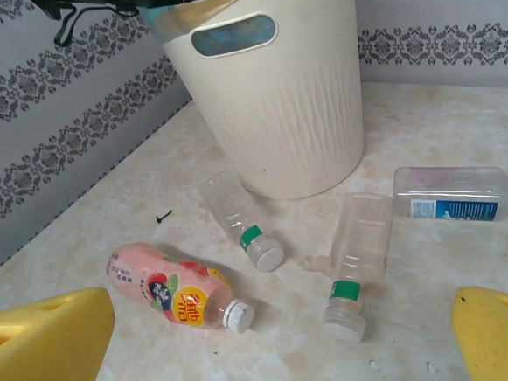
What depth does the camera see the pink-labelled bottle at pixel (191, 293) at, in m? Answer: That's 0.367 m.
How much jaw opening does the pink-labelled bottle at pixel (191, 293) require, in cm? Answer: Something like 6.7 cm.
